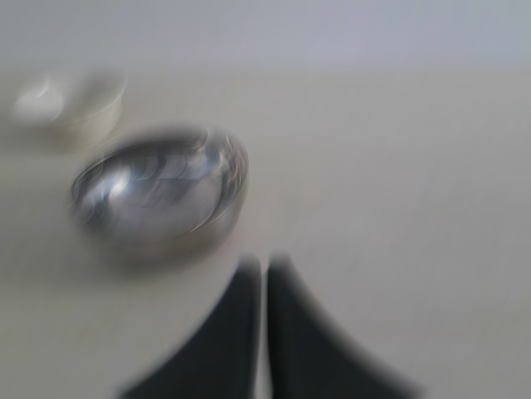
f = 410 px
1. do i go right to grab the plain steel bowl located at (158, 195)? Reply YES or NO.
NO.
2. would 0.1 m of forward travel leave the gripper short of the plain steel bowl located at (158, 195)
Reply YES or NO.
YES.
